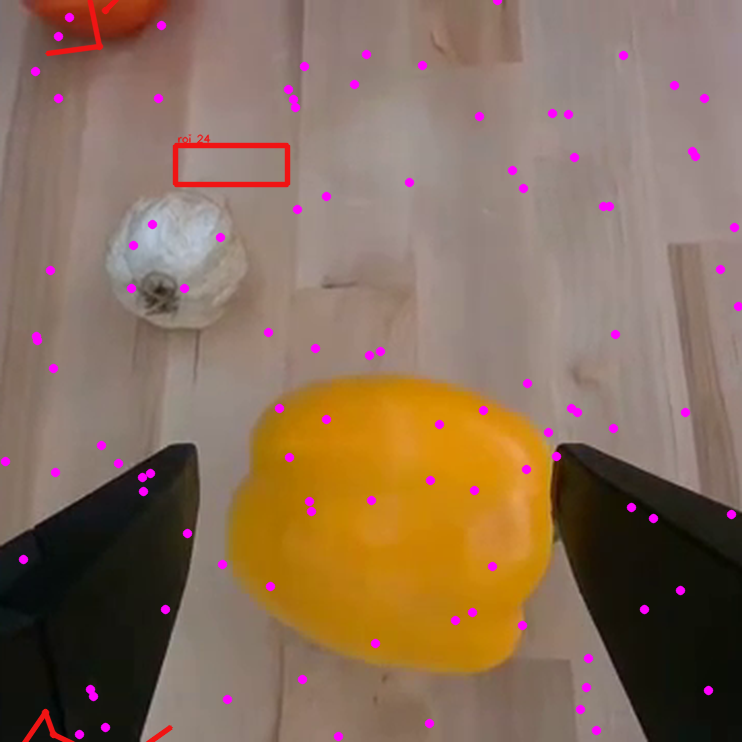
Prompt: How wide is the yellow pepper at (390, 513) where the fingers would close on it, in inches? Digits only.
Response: 3.0

